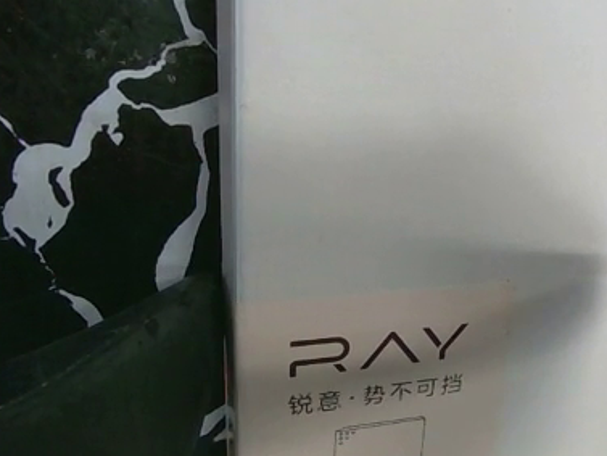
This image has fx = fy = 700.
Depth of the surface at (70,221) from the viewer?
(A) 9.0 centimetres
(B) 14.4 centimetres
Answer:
B
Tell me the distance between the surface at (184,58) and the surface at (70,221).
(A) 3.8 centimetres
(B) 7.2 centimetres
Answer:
A
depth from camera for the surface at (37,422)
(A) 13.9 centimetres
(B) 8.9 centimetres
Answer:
B
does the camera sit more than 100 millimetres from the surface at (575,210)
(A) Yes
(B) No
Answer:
A
